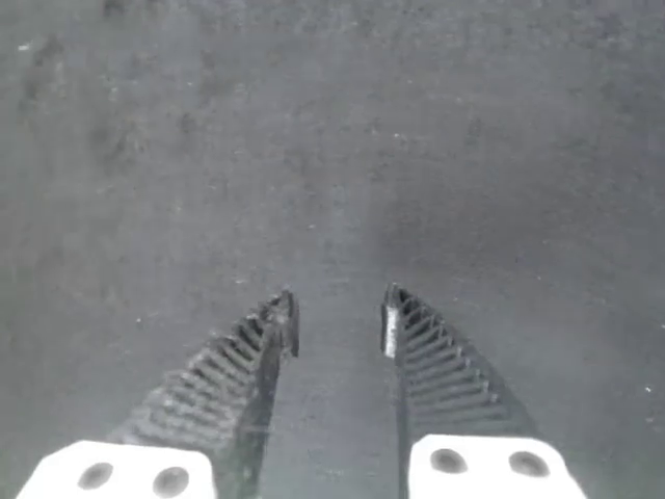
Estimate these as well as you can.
**For this image, determine the depth of the black worktop near <333, 124>. Measure in centimeters.**
I'd estimate 14.8 centimeters.

**What depth would a depth sensor at the camera report for the spot at pixel <17, 87>, in centimeters?**
Close to 14.9 centimeters.

**What is the true 3D distance from the black worktop near <333, 124> to the spot at pixel <74, 351>, in centimeters?**
It comes to 11.9 centimeters.

**How far does the spot at pixel <378, 353> sit from the spot at pixel <477, 86>, in centimeters?**
About 9.3 centimeters apart.

